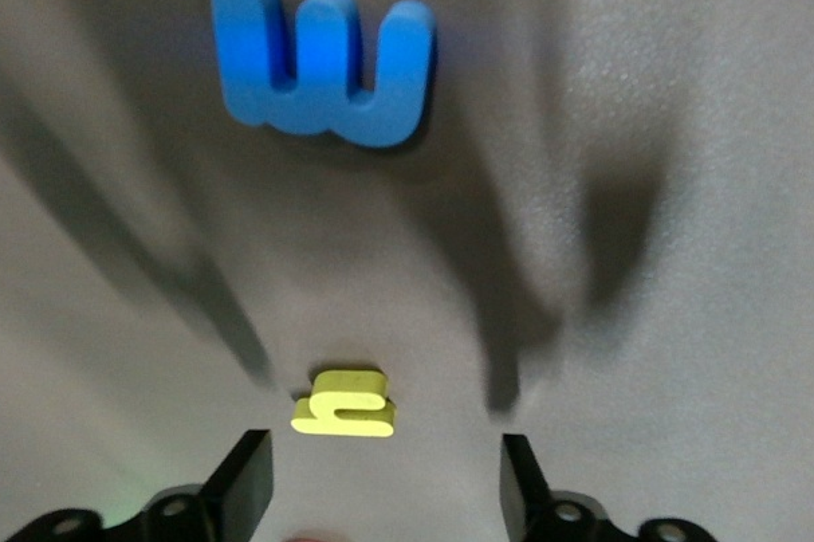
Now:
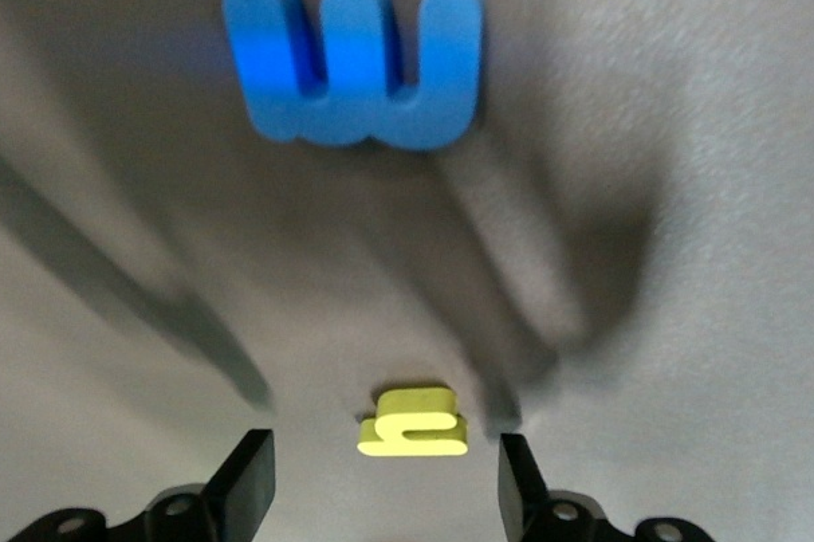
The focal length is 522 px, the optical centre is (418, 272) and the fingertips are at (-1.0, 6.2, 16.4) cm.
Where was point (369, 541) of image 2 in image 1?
[293, 525]
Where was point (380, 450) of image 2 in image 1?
[312, 427]
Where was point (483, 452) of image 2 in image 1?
[410, 436]
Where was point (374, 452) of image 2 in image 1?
[306, 429]
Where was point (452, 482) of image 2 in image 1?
[377, 464]
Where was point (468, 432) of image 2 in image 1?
[396, 416]
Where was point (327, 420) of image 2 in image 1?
[265, 396]
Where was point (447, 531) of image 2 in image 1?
[368, 517]
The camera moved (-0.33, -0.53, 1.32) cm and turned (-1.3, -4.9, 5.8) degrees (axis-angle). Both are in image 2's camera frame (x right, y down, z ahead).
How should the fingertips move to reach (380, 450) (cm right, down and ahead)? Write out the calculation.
In image 1: (312, 427)
Lens distortion: small
Without the rotation = (312, 427) rotated by (1.3, 4.9, -5.8) degrees = (373, 420)
Disparity in y = 420 − 450 = -30 px
Pixels from centre = 420 − 272 = 148 px
Depth = (focal length × move down − pixels from centre × move ahead) ÷ disparity = (522 × (-0.53) − 148 × 1.32) ÷ (-30) = (-276.66 − 195.36) ÷ (-30) = -472.02 ÷ (-30) = 15.7 cm
Right of the camera = (x − centre x) × depth ÷ focal length = (380 − 418) × 15.7 ÷ 522 = -1.1 cm
Down from the camera = (y − centre y) × depth ÷ focal length = (450 − 272) × 15.7 ÷ 522 = 5.4 cm
From the fingertips = (right, down, depth) − fingertips = (-1.1, 5.4, 15.7) − (-1.0, 6.2, 16.4) = (-0.1, -0.8, -0.7) cm
Would the fingertips close on that exact spot? yes
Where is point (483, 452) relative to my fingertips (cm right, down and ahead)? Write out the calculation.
In image 1: (410, 436)
Lens distortion: small
Without the rotation = (410, 436) rotated by (1.3, 4.9, -5.8) degrees = (471, 421)
Disparity in y = 421 − 452 = -31 px
Pixels from centre = 421 − 272 = 149 px
Depth = (focal length × move down − pixels from centre × move ahead) ÷ disparity = (522 × (-0.53) − 149 × 1.32) ÷ (-31) = (-276.66 − 196.68) ÷ (-31) = -473.34 ÷ (-31) = 15.3 cm
Right of the camera = (x − centre x) × depth ÷ focal length = (483 − 418) × 15.3 ÷ 522 = 1.9 cm
Down from the camera = (y − centre y) × depth ÷ focal length = (452 − 272) × 15.3 ÷ 522 = 5.3 cm
From the fingertips = (right, down, depth) − fingertips = (1.9, 5.3, 15.3) − (-1.0, 6.2, 16.4) = (2.9, -0.9, -1.1) cm
Would the fingertips close on that exact spot? maybe
